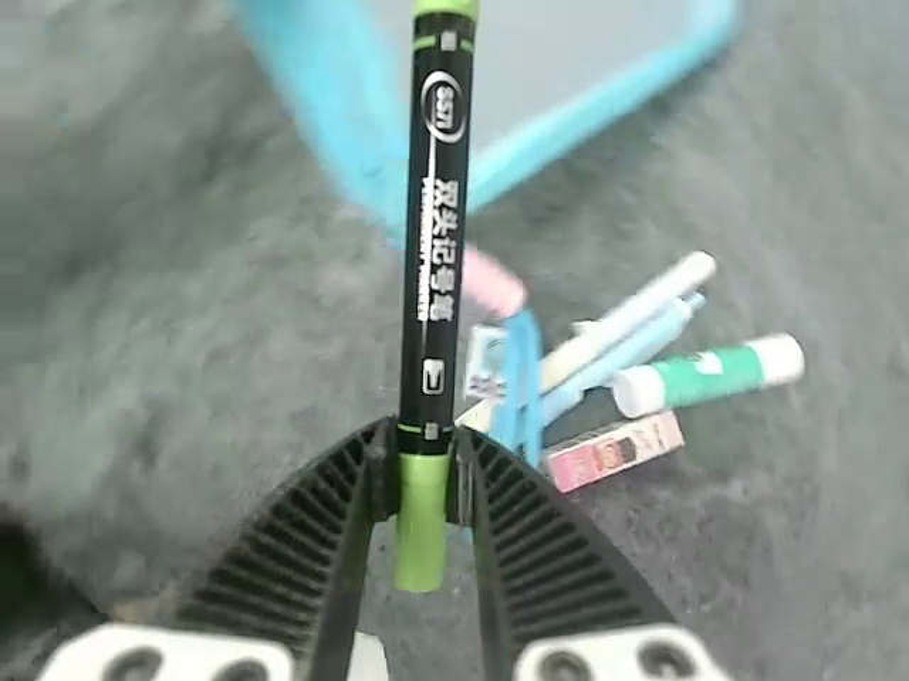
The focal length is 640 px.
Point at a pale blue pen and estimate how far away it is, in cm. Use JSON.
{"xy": [624, 351], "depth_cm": 26.8}
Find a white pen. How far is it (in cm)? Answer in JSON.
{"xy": [624, 314], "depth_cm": 27.0}
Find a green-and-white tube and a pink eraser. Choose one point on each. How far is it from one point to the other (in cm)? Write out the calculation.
Green-and-white tube: pixel (719, 372), depth ≈ 26.3 cm
Pink eraser: pixel (614, 450), depth ≈ 26.0 cm
Difference in the image plane ≈ 5.4 cm
Depth difference = 26.3 - 26.0 = 0.3 cm
Total distance = √(difference in the image plane² + depth difference²) = √(5.4² + 0.3²) = 5.4 cm
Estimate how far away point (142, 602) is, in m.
0.23
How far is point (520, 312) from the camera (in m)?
0.27
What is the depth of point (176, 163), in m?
0.25
